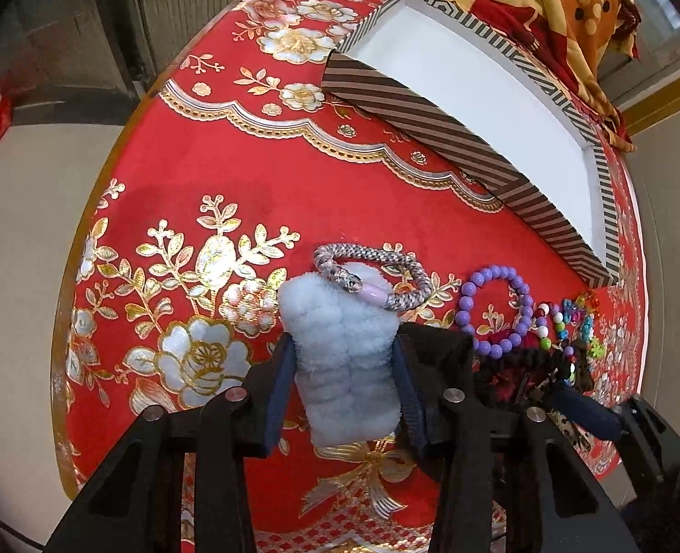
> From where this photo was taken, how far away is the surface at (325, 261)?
11.8 cm
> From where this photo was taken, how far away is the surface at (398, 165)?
17.0 cm
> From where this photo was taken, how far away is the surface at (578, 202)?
23.2 cm
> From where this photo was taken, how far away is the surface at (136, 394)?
11.1 cm
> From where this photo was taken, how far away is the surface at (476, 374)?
15.9 cm
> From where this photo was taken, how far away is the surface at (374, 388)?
11.0 cm
